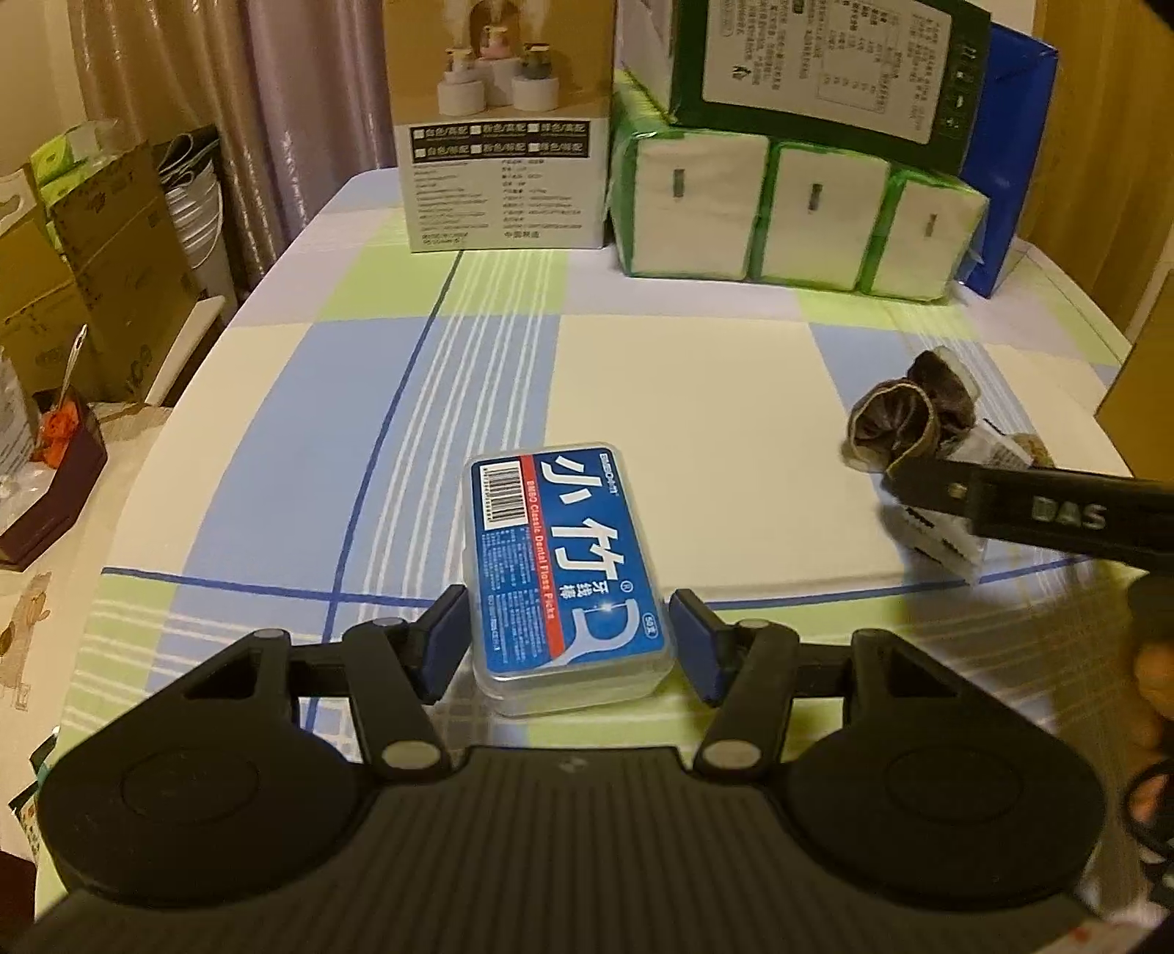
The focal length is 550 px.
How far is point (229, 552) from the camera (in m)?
0.191
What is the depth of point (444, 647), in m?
0.113
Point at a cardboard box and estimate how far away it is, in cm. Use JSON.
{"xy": [124, 279], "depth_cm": 67.7}
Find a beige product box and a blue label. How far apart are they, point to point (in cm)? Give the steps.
Beige product box: pixel (499, 87), depth ≈ 25.9 cm
Blue label: pixel (564, 584), depth ≈ 14.5 cm
Difference in the image plane ≈ 25.2 cm
Depth difference = 25.9 - 14.5 = 11.4 cm
Total distance = sqrt(difference in the image plane^2 + depth difference^2) = sqrt(25.2^2 + 11.4^2) = 27.7 cm
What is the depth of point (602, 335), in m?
0.281
